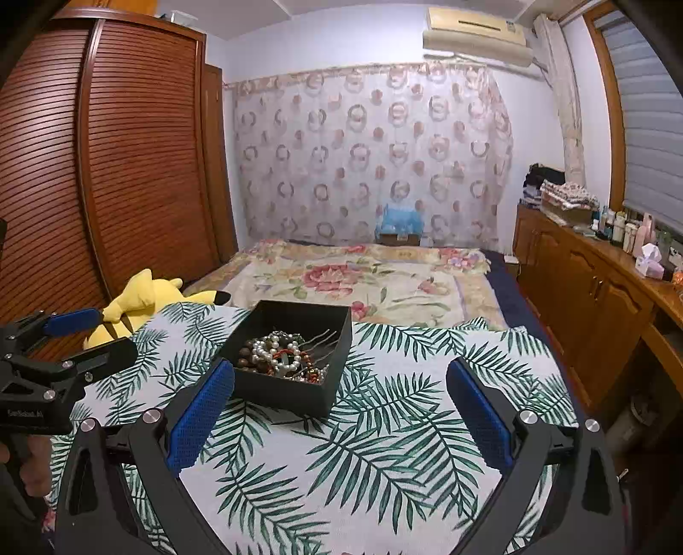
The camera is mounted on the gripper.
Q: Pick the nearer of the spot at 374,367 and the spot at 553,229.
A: the spot at 374,367
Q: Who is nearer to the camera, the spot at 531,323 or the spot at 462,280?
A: the spot at 531,323
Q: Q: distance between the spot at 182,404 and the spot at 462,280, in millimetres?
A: 1196 mm
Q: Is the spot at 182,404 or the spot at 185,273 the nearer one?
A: the spot at 182,404
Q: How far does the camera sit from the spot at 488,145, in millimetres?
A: 1566 mm
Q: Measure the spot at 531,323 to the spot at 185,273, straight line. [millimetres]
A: 1529 mm
